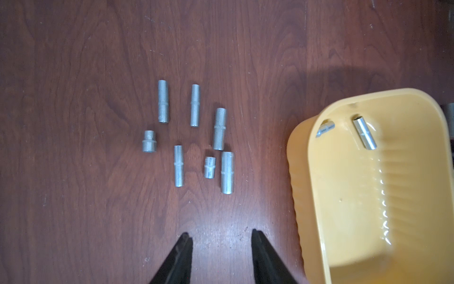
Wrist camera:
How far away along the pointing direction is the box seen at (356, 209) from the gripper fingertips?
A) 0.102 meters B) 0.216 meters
A
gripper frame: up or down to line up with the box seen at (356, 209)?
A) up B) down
B
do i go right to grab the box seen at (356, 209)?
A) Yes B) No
A
